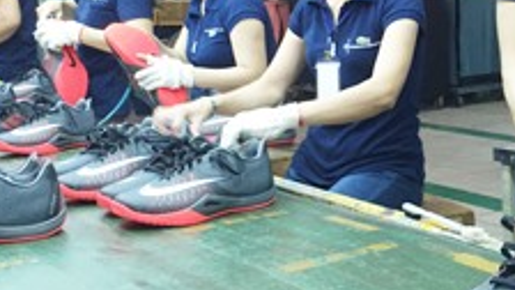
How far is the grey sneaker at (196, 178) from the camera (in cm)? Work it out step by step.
Edge pixels: (96, 202), (270, 163)
Real size across the view: about 33.6 cm
Size in the image = sqrt((270 - 96)^2 + (202 - 163)^2) = 178 px
Focal length: about 850 px
Depth = focal length * real size / size in the image = 850 * 33.6 / 178 = 160.4 cm
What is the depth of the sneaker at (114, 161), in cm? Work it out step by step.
Edge pixels: (65, 199), (150, 124)
Real size across the view: about 23.7 cm
Size in the image = sqrt((150 - 65)^2 + (199 - 124)^2) = 113 px
Depth = focal length * real size / size in the image = 850 * 23.7 / 113 = 178.3 cm
